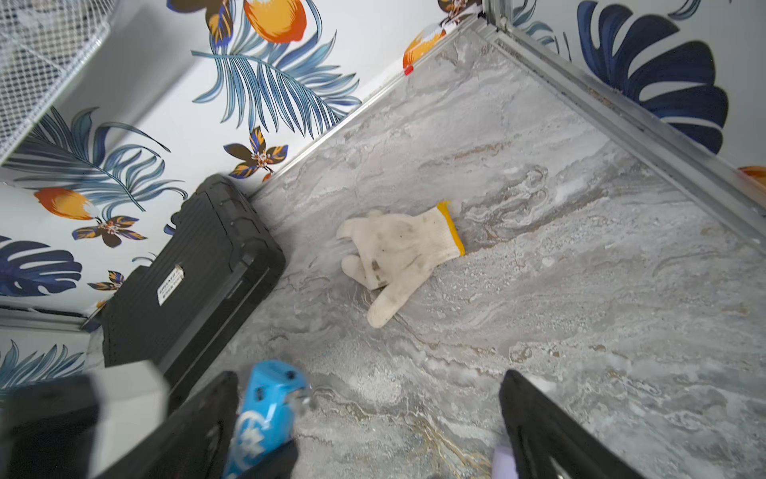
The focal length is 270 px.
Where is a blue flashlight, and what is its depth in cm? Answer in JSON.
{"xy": [265, 410], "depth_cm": 18.6}
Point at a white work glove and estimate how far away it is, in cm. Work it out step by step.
Pixel: (397, 253)
Opposite edges: (350, 278), (460, 239)
Apparent size = √((460 - 350)² + (278 - 239)²) = 117 px
Actual size ≈ 16.3 cm
Distance from the camera = focal length · actual size / apparent size = 270 · 16.3 / 117 = 37.6 cm
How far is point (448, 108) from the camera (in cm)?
43.7
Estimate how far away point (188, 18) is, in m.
0.383
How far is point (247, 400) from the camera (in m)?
0.193
